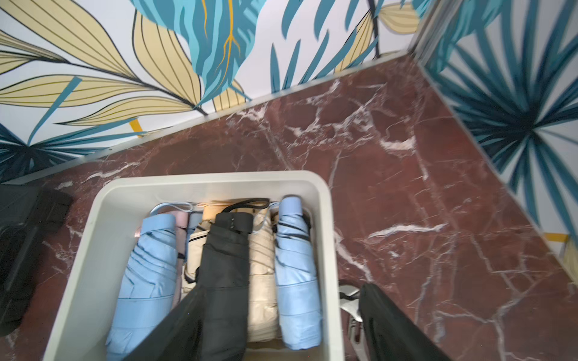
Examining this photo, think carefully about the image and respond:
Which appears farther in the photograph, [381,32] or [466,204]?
[381,32]

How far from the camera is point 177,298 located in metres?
0.25

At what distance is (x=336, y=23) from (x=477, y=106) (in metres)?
0.29

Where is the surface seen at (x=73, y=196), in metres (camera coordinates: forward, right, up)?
(0.358, -0.374, -0.031)

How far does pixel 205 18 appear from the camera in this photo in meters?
0.30

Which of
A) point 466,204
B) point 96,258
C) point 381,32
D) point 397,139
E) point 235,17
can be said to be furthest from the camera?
point 381,32

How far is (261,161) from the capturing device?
0.36 m

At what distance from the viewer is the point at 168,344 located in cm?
6.4

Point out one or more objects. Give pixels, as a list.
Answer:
- black umbrella (228, 249)

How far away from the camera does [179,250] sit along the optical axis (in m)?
0.27

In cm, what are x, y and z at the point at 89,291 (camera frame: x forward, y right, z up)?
(19.9, -19.2, -10.4)

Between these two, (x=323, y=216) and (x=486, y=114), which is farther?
(x=486, y=114)

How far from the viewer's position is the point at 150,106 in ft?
1.26

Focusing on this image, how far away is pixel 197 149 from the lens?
363mm

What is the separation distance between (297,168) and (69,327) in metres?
0.31

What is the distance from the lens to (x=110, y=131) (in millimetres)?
400

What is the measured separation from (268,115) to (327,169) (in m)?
0.14

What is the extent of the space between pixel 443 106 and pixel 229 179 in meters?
0.39
